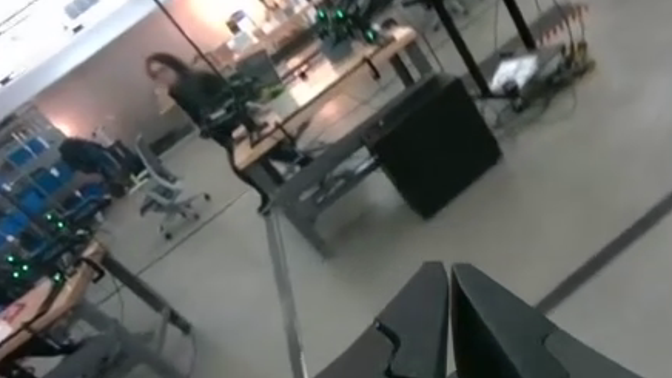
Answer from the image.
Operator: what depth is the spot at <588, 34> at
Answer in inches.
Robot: About 131.2in
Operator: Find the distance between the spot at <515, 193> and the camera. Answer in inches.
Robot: About 99.0in
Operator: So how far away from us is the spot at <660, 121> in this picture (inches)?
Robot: About 86.8in
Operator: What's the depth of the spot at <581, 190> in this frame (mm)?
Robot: About 2209mm
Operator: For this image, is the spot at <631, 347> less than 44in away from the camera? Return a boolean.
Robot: False
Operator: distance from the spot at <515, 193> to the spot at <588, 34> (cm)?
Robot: About 162.0cm
